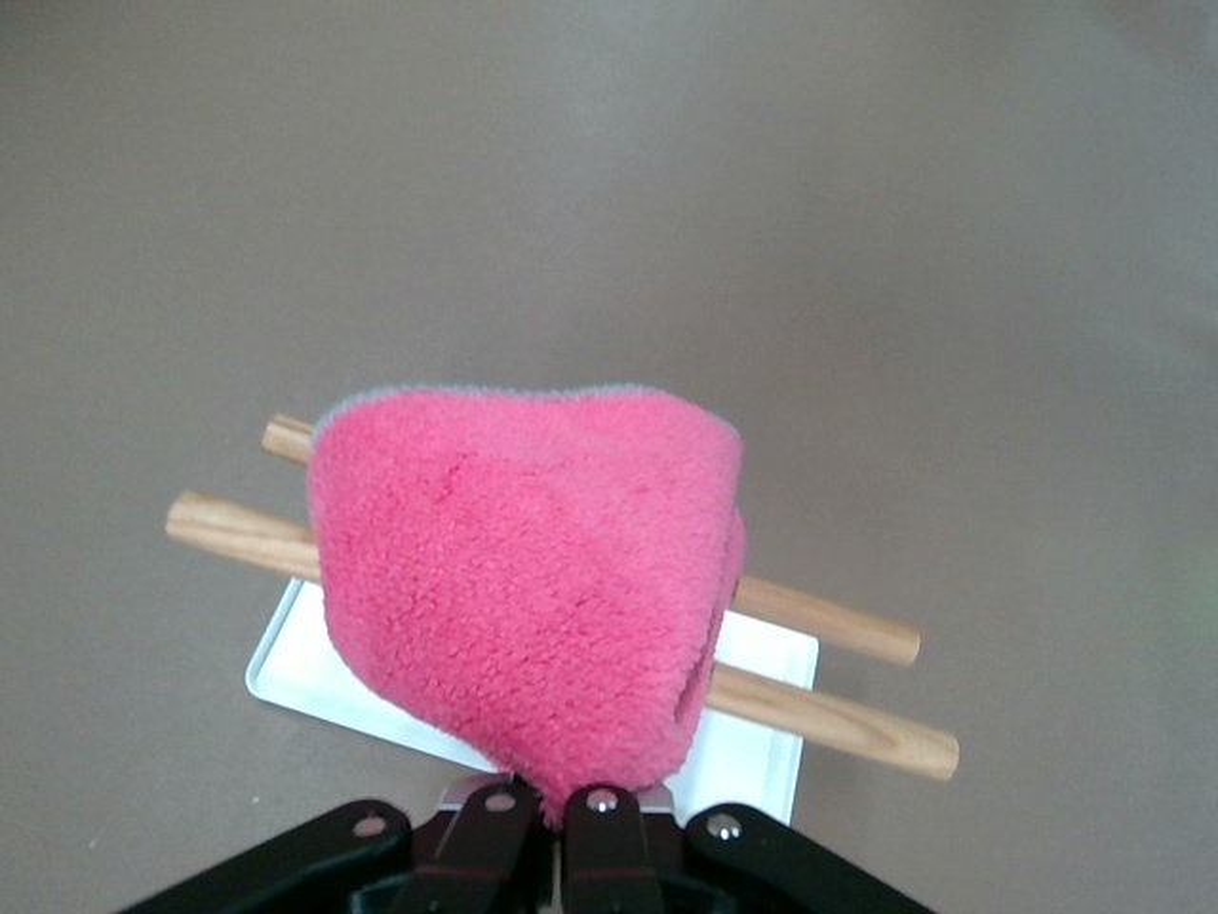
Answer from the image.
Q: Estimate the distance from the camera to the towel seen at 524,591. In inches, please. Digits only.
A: 5.8
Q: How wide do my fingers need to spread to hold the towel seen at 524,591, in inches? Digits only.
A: 3.4
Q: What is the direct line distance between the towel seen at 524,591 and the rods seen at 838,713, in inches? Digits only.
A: 4.7
